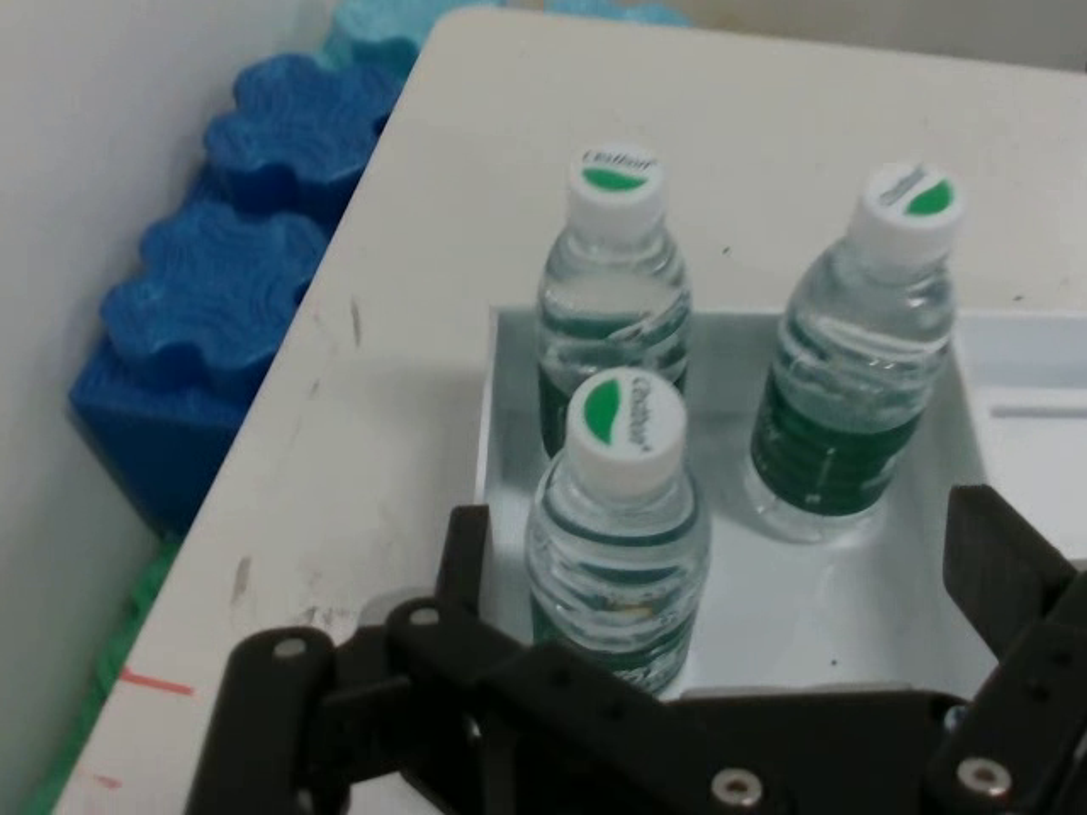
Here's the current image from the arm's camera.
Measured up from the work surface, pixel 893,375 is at 13 centimeters.
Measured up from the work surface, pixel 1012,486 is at 7 centimeters.
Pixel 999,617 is 25 centimeters above the work surface.
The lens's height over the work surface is 41 centimeters.
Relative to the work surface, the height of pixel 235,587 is 0 centimeters.
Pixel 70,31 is 8 centimeters above the work surface.
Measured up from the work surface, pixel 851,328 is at 14 centimeters.
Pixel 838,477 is 7 centimeters above the work surface.
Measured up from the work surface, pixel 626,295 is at 15 centimeters.
